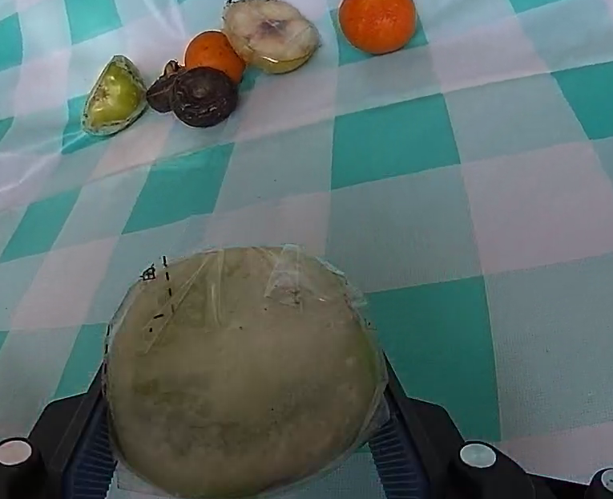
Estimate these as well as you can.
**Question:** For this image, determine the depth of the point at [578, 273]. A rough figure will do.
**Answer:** I'd say 141mm.

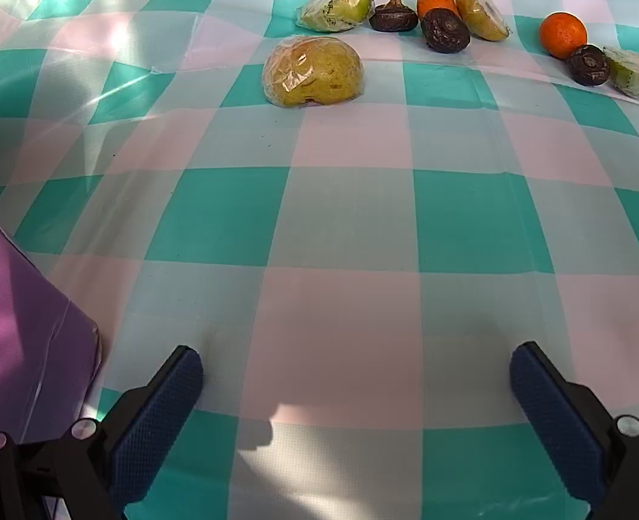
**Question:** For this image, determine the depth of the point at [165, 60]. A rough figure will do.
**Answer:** I'd say 243mm.

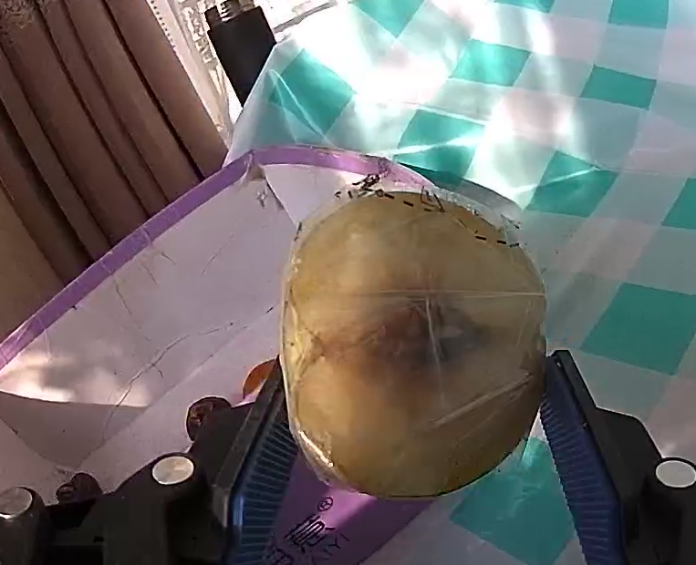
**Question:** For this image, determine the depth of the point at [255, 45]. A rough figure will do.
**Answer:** I'd say 545mm.

